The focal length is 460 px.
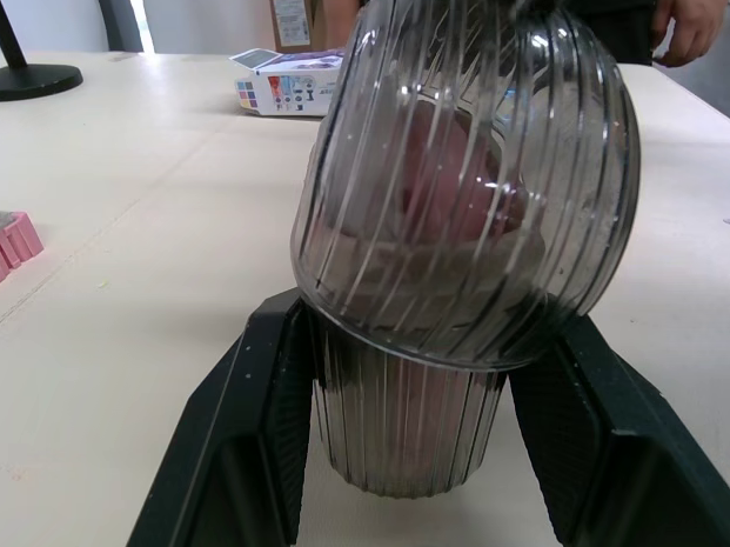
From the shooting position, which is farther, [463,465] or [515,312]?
[463,465]

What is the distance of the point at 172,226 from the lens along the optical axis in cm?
23.4

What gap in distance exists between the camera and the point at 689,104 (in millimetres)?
407

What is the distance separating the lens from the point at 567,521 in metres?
0.068

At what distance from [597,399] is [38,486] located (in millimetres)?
138

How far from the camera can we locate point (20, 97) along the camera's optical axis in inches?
16.55

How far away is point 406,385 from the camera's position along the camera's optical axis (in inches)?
3.15

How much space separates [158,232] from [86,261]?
0.113 ft

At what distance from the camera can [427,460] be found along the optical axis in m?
0.099

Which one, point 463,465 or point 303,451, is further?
point 463,465

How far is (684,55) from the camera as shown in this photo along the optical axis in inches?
32.30

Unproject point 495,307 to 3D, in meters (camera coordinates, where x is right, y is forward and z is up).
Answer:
(0.019, 0.065, -0.005)

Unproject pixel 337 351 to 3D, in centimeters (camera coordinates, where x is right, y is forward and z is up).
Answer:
(-0.5, 8.2, -1.4)

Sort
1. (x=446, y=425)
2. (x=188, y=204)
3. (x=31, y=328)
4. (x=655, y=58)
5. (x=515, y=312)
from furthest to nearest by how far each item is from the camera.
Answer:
(x=655, y=58) → (x=188, y=204) → (x=31, y=328) → (x=446, y=425) → (x=515, y=312)

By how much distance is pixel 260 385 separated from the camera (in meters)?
0.064

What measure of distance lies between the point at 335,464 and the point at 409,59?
0.288 feet

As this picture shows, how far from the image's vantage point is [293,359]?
7.4 centimetres

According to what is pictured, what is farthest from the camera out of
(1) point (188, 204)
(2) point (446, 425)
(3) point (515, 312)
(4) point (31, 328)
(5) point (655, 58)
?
(5) point (655, 58)

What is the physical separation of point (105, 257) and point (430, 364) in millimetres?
192

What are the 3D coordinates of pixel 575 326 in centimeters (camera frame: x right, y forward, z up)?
(3.4, 7.3, -0.8)

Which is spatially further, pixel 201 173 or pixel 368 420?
pixel 201 173

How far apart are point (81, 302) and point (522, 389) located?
175 mm

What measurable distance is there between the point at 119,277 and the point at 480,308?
182 millimetres
